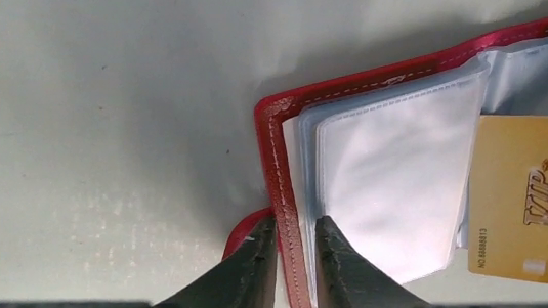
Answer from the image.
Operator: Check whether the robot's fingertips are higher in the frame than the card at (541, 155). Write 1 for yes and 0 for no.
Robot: 0
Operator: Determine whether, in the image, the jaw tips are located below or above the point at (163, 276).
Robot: above
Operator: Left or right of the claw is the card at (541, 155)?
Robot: right
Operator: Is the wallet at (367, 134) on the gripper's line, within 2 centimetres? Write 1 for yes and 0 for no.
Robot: 0
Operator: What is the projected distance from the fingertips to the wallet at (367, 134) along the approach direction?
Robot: 1.4 centimetres
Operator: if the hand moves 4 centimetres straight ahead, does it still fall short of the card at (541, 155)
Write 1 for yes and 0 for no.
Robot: 0
